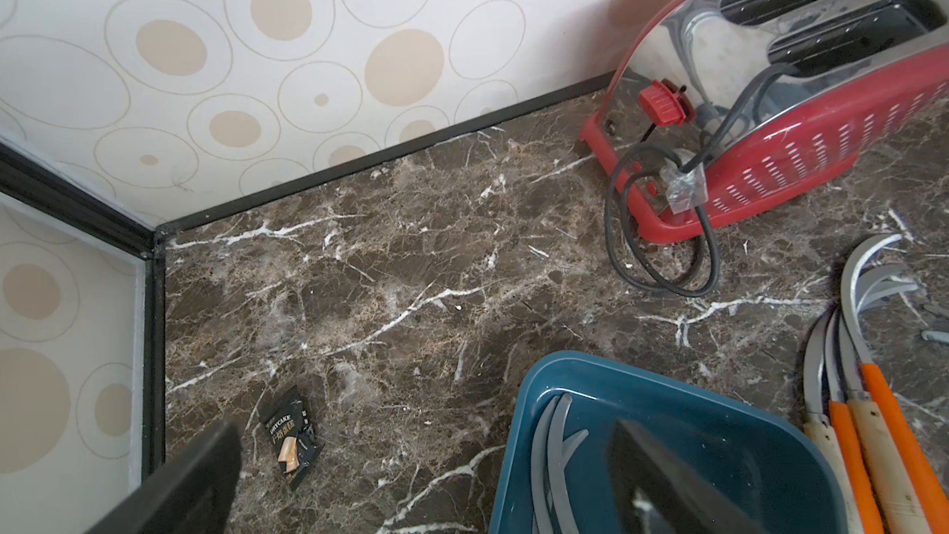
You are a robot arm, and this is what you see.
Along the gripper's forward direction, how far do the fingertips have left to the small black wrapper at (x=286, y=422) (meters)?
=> 0.201
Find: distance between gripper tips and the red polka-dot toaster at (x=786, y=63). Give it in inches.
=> 16.1
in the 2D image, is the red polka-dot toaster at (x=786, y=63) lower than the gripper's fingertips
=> no
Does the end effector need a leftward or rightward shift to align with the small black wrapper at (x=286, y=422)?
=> left
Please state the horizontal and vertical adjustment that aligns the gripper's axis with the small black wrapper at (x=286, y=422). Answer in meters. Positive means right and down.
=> (-0.144, 0.258)
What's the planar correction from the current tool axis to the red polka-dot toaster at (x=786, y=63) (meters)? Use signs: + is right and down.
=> (0.300, -0.063)
